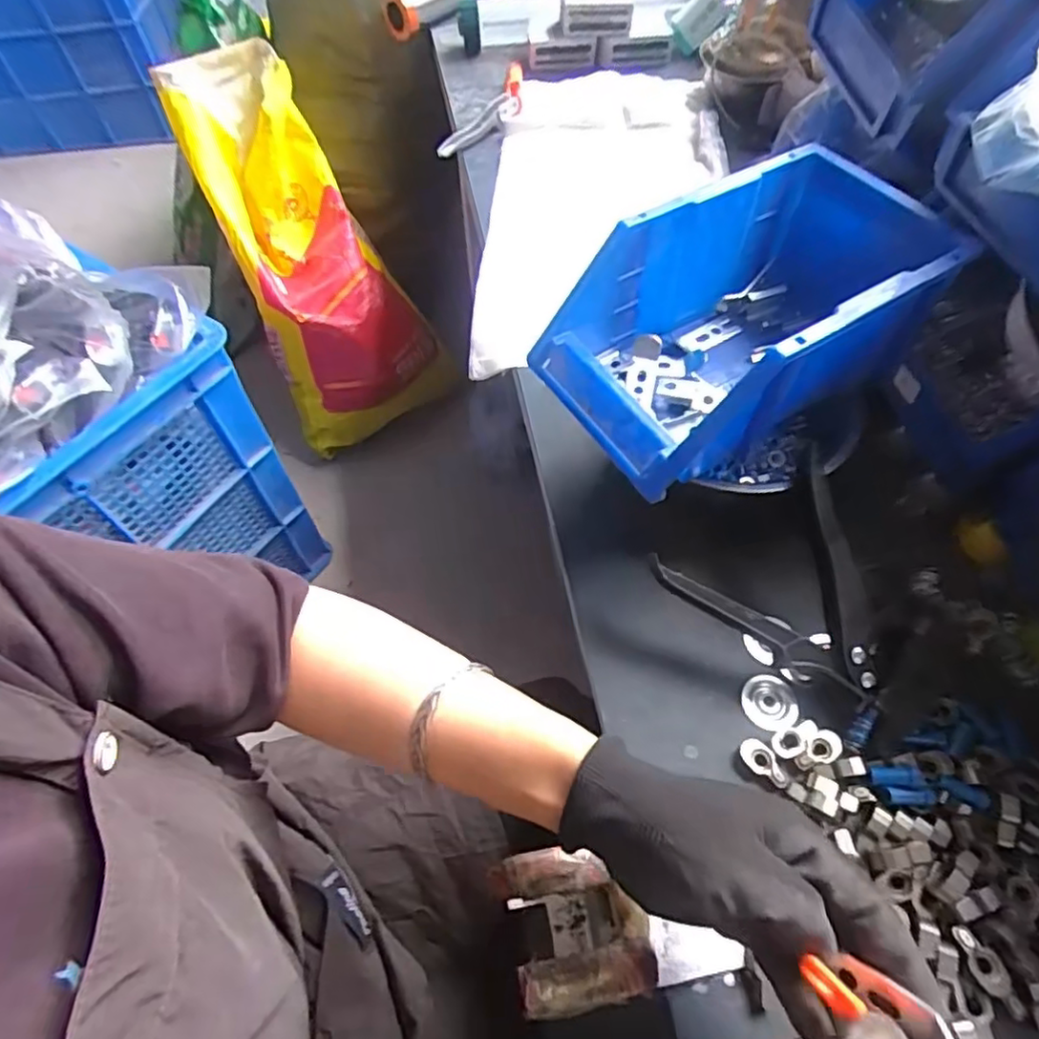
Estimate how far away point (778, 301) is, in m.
0.402
